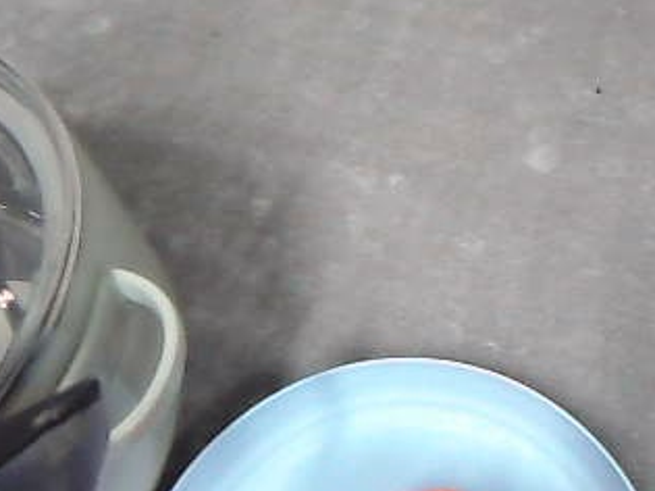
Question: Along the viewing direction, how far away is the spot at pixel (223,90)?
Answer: 52.9 cm

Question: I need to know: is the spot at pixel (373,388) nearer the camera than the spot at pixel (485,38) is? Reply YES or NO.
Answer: YES

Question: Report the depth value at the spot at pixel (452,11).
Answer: 53.9 cm

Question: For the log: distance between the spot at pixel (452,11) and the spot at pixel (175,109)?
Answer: 16.7 cm

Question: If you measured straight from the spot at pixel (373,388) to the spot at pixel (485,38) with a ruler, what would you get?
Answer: 23.0 cm

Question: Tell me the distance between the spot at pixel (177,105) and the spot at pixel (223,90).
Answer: 2.6 cm

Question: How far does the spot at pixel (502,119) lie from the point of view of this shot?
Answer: 48.9 cm

